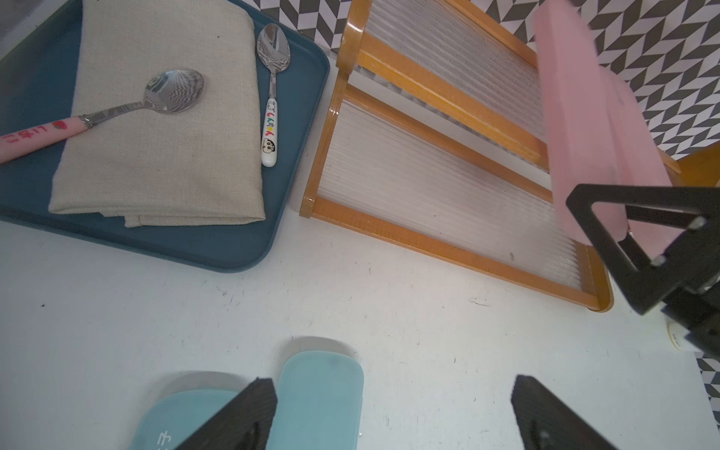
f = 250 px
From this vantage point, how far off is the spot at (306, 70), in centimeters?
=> 34.7 centimeters
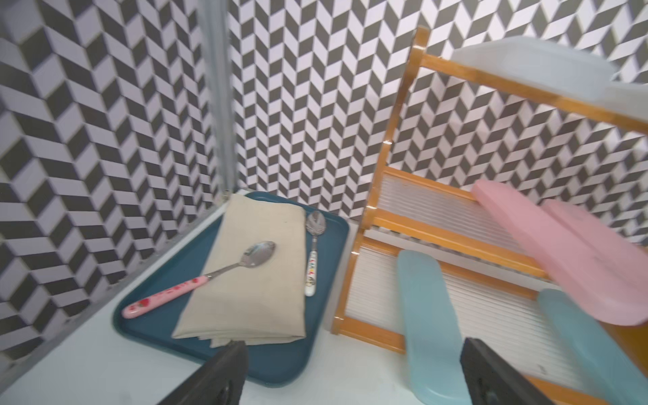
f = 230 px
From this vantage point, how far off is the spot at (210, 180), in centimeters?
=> 48.8 centimeters
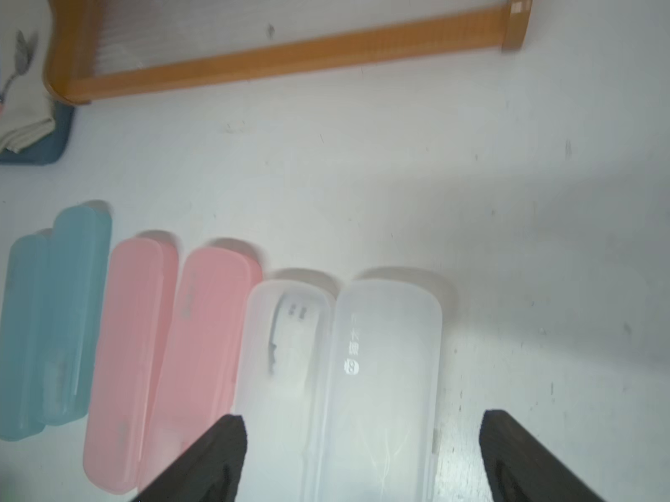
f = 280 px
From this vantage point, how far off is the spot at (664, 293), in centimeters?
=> 15.2 centimeters
